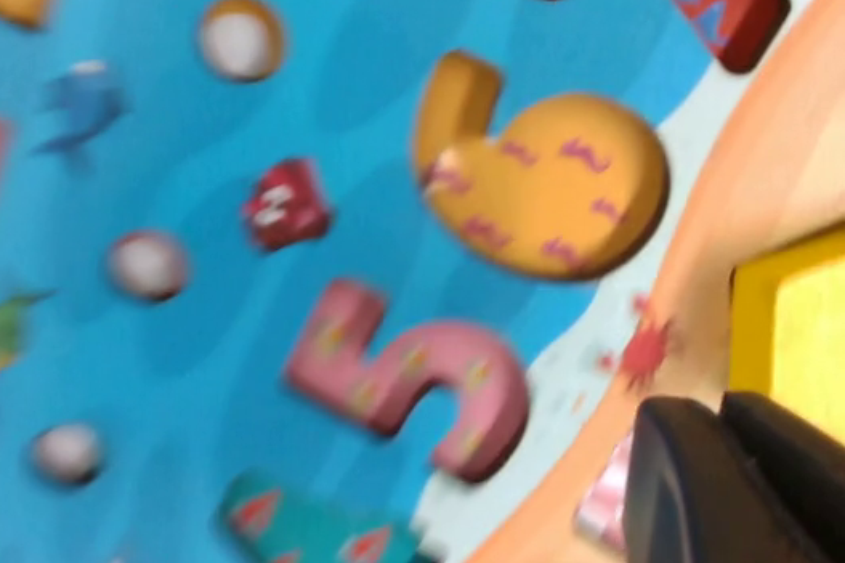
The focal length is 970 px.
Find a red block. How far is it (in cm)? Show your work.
Pixel: (287, 212)
Edges: (271, 168), (296, 241)
Apparent size = sqrt((296 - 271)^2 + (241 - 168)^2) = 77 px
Physical size ≈ 1.2 cm
Depth = focal length * physical size / apparent size = 970 * 1.2 / 77 = 15.1 cm
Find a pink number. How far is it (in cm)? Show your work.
Pixel: (457, 356)
Edges: (309, 316), (521, 430)
Apparent size = sqrt((521 - 309)^2 + (430 - 316)^2) = 241 px
Physical size ≈ 3.9 cm
Depth = focal length * physical size / apparent size = 970 * 3.9 / 241 = 15.7 cm
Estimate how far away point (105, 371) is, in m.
0.159
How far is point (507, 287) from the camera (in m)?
0.150
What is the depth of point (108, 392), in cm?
16.0
